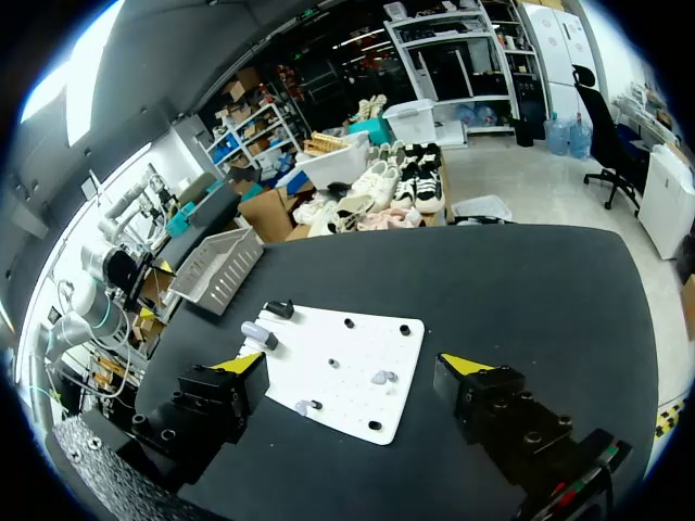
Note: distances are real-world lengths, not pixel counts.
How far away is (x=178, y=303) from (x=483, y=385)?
334.0 cm

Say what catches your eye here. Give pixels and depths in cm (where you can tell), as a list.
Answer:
- board (348, 413): 23.1 cm
- box (213, 266)
- case (257, 331): 32.0 cm

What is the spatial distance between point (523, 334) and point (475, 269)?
121 millimetres

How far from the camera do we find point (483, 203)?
141.0cm

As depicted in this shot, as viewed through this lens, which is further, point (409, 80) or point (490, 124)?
point (409, 80)

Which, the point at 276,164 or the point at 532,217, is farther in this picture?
the point at 276,164

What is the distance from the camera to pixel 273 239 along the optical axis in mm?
1737

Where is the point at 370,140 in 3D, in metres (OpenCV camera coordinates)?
(0.116, -0.827, 1.263)

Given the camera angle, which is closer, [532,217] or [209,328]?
[209,328]

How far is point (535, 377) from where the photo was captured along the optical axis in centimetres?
17.0

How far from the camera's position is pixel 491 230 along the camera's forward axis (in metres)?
0.327

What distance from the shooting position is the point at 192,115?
3.345 metres

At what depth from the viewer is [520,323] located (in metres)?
0.217

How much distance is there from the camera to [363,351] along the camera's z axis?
280mm

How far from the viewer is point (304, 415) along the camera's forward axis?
0.225 meters

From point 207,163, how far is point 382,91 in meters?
3.920

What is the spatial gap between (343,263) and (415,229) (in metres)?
0.146

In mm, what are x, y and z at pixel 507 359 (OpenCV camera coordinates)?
(174, 98, 200)
